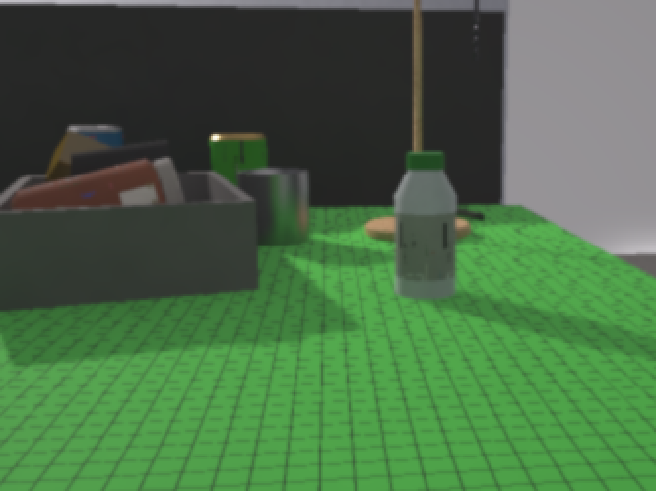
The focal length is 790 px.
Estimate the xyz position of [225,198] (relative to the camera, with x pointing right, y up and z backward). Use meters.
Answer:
(-0.095, 0.046, -0.789)

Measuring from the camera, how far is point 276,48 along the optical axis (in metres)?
1.33

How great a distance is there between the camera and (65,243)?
63.7 centimetres

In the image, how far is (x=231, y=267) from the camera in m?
0.67

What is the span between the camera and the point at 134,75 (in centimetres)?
133.6

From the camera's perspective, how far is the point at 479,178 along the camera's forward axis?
4.466 feet

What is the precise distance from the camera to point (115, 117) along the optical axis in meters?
1.35

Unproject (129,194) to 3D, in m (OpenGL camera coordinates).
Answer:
(-0.156, 0.041, -0.667)

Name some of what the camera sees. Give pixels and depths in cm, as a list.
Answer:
- mug (278,204): 86.9 cm
- bottle (424,229): 61.9 cm

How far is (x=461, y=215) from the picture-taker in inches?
42.23

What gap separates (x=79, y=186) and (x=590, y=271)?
44.9 centimetres

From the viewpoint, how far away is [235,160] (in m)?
1.07
